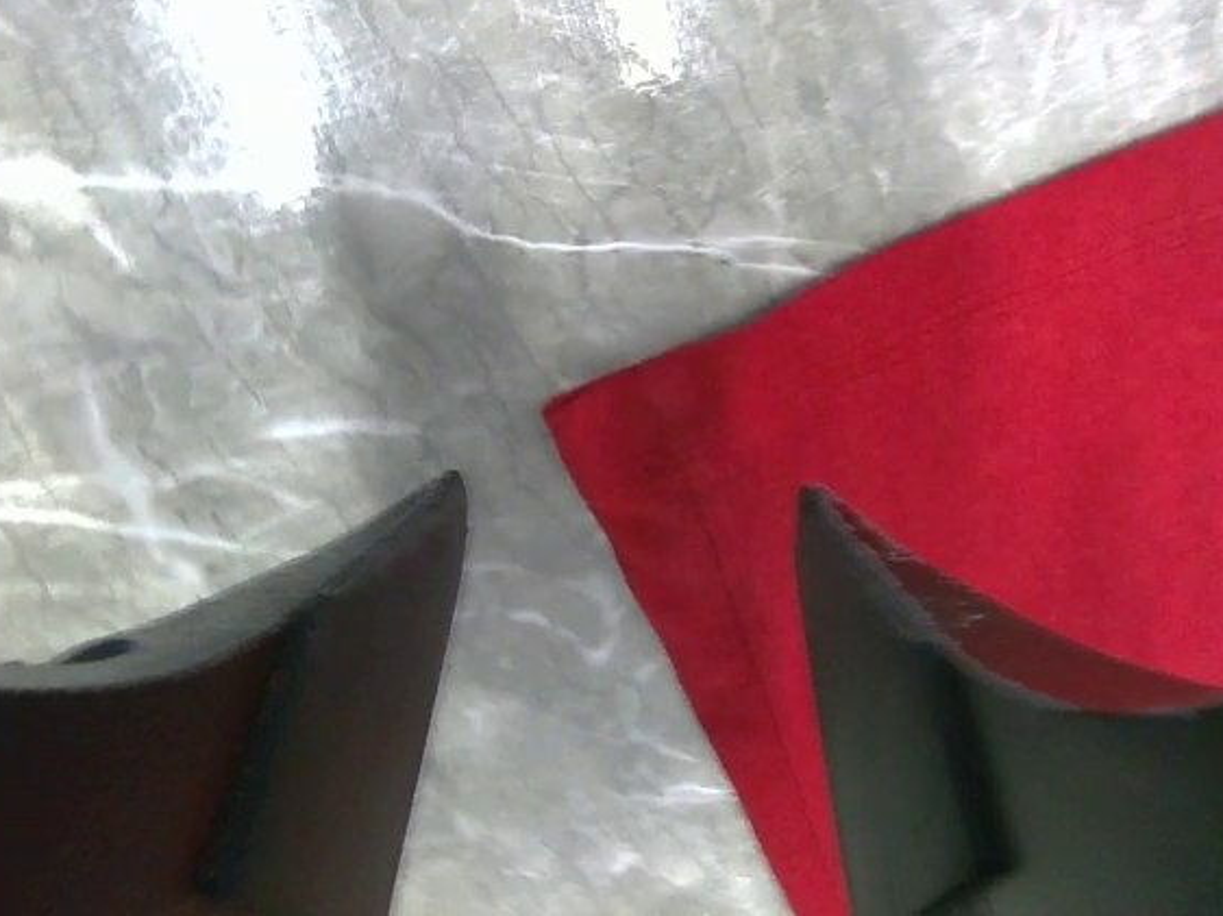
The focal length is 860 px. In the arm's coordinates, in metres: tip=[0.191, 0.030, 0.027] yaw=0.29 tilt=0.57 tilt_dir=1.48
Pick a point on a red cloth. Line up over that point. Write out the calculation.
Red cloth: at (1084, 392)
Going straight down, the gripper lands at: (609, 452)
Gap right in the image ≈ 0.104 m
Gap up in the image ≈ 0.006 m
Image right, in the arm's axes = (cos(yaw), sin(yaw)) = (cos(0.29), sin(0.29)) = (0.958, 0.286)
Image up, in the arm's axes = (-sin(yaw), cos(yaw)) = (-0.286, 0.958)
Move = gap right · image right + gap up · image up = 0.104 · (0.958, 0.286) + 0.006 · (-0.286, 0.958) = (0.098, 0.035) m
New position = tip + move = (0.191, 0.030) + (0.098, 0.035) = (0.289, 0.065) m
Length of the move = √(0.098² + 0.035²) = 0.104 m
Lined up before moving (within 0.02 m)? 0.104 ≥ 0.02, so no
